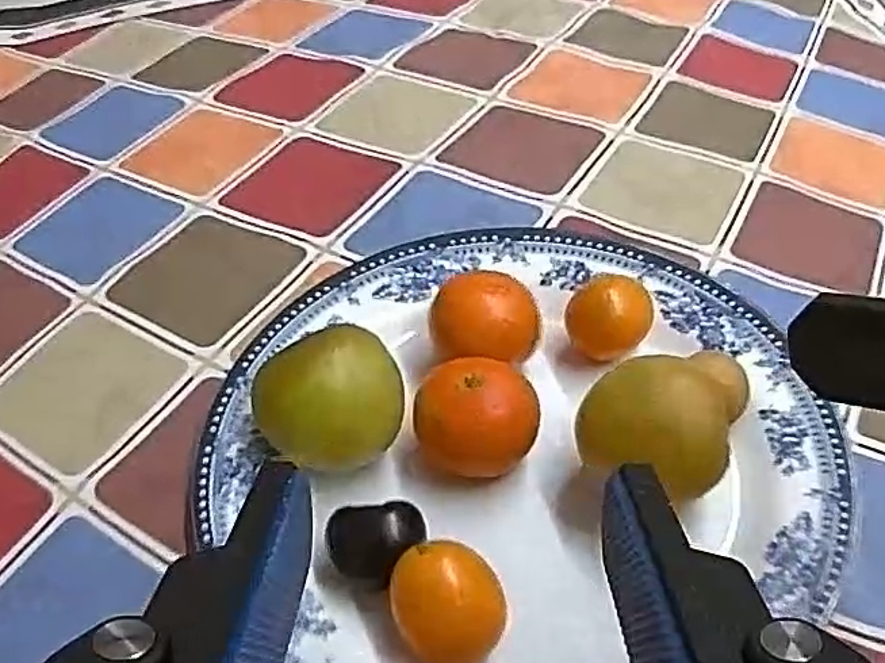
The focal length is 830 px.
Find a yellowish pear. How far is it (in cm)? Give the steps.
Position in the image: (656, 425)
Edges: (584, 395), (728, 450)
Size in pixels = sqrt((728 - 584)**2 + (450 - 395)**2) = 154 px
Actual size ~ 4.7 cm
Distance from the camera = focal length * actual size / size in pixels = 830 * 4.7 / 154 = 25.3 cm
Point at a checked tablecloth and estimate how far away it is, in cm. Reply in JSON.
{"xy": [440, 114], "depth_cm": 44.4}
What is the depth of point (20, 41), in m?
0.553
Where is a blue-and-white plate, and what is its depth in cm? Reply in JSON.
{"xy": [805, 547], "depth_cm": 23.3}
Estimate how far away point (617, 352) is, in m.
0.298
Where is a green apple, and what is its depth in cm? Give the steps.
Position in the image: (328, 398)
Edges: (268, 444), (395, 359)
Size in pixels = sqrt((395 - 268)**2 + (444 - 359)**2) = 153 px
Actual size ~ 4.8 cm
Distance from the camera = focal length * actual size / size in pixels = 830 * 4.8 / 153 = 26.0 cm
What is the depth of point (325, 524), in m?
0.254
